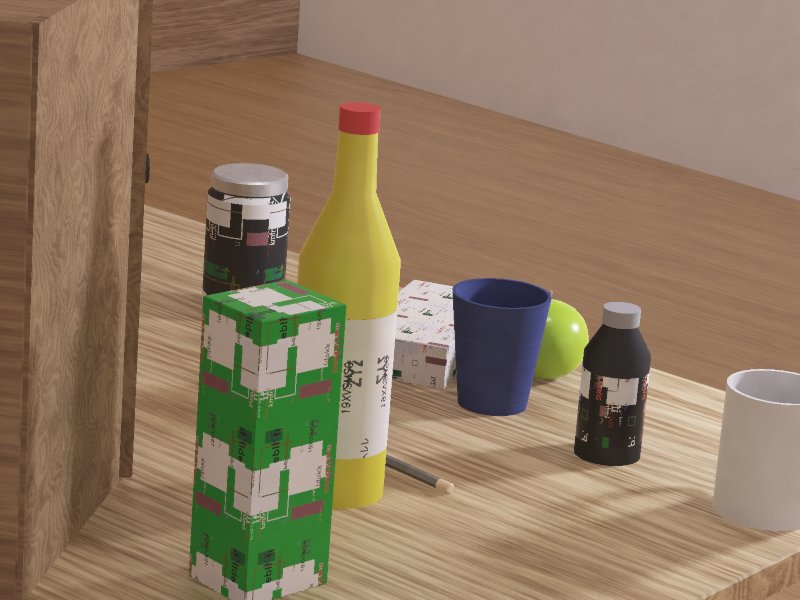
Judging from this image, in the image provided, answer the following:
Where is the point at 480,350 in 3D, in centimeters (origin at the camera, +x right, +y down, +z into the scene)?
(6.7, 4.2, 210.4)

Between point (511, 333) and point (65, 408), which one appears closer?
point (65, 408)

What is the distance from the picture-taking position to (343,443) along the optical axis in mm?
1893

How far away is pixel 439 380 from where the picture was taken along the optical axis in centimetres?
217.7

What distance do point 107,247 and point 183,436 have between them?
26.2 cm

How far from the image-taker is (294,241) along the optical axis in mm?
4680

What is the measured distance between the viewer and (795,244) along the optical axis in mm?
4910

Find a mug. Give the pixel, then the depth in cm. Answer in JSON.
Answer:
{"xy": [760, 451], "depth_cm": 191.3}

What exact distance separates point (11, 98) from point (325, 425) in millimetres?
316

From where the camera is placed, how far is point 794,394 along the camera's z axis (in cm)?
197.3

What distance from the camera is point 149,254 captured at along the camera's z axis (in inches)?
98.11

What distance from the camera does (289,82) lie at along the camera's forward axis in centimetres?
591.4

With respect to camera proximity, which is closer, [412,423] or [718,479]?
[718,479]

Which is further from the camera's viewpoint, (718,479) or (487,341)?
(487,341)

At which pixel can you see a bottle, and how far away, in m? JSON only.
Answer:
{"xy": [613, 389], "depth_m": 2.016}

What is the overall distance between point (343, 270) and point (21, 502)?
0.309 metres

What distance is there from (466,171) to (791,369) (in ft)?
4.080

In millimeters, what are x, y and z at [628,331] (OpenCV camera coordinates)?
(181, 25, 2015)

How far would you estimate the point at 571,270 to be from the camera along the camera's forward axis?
463.4cm
